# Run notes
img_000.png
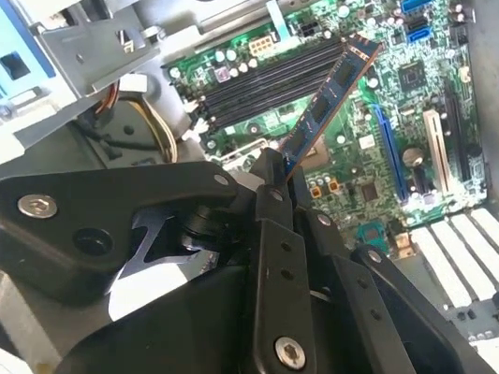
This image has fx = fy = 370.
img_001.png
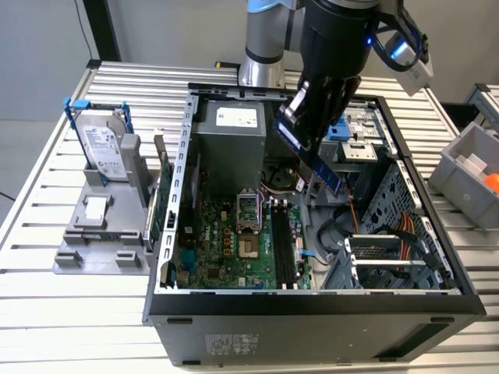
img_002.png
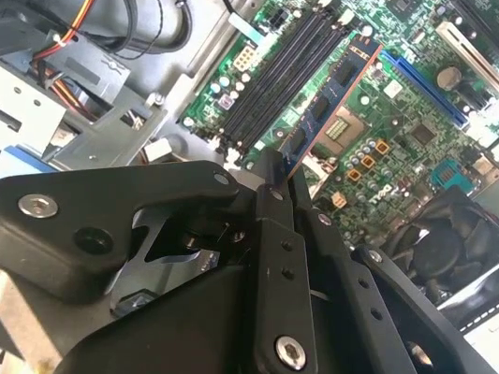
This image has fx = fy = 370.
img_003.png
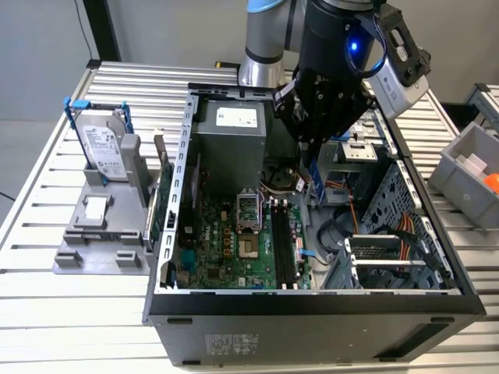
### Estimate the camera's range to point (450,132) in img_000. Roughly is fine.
33 cm

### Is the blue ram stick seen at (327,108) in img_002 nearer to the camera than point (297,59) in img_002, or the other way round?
the blue ram stick seen at (327,108) in img_002

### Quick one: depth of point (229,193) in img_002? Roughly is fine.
11 cm

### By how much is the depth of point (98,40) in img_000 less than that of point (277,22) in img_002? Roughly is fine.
5 cm

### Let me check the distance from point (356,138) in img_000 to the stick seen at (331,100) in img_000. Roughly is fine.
22 cm

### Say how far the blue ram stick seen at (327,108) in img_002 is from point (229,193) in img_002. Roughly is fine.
6 cm

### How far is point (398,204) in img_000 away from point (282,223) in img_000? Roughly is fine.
31 cm

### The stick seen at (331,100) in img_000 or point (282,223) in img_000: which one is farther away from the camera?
the stick seen at (331,100) in img_000

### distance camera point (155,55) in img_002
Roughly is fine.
33 cm

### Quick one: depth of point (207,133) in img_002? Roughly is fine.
34 cm

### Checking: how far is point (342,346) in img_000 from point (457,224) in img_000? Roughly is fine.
35 cm

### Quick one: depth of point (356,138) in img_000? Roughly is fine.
34 cm

